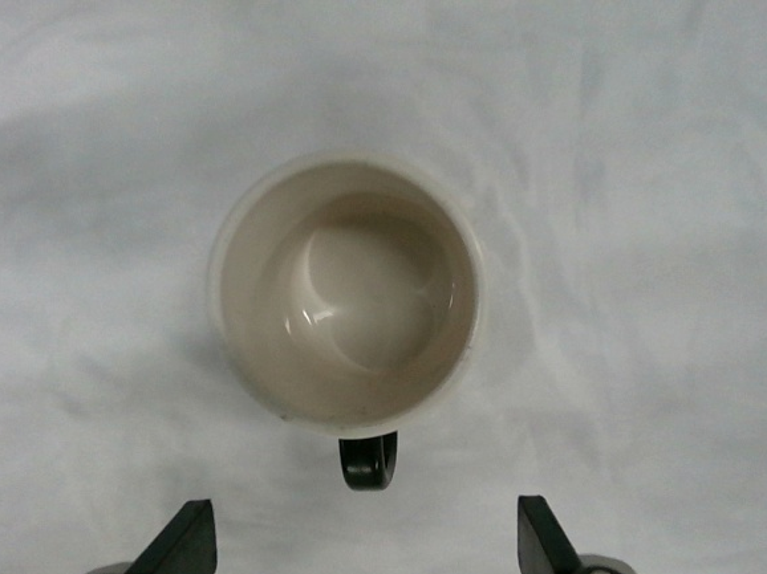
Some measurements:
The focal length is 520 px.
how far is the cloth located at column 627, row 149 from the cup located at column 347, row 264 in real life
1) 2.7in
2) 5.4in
2

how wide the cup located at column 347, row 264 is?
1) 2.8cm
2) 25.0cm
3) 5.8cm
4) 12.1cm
4

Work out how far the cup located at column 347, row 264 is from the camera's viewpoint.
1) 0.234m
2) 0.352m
1

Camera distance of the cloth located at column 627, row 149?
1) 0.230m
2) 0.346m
1

